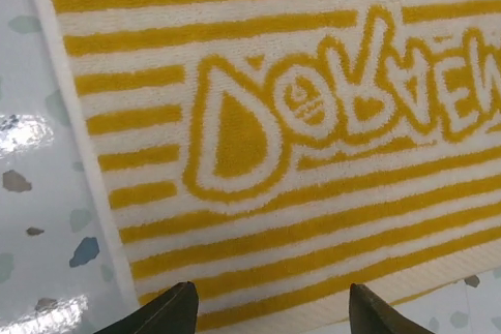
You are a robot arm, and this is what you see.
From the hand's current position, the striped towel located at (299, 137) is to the right.
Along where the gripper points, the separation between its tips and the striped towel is 3.2 inches.
